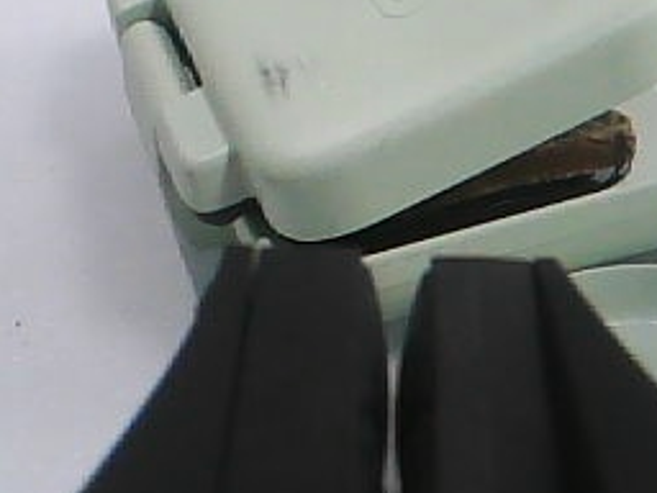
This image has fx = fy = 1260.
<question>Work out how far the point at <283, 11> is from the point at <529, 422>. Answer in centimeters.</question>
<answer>38.8 cm.</answer>
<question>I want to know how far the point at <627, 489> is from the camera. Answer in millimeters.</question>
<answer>79 mm.</answer>
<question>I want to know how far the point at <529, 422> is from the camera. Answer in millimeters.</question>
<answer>95 mm.</answer>
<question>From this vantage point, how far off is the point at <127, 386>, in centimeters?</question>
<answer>47.6 cm.</answer>
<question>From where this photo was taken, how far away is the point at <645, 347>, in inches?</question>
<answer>18.1 in.</answer>
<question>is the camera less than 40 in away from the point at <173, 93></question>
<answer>Yes.</answer>
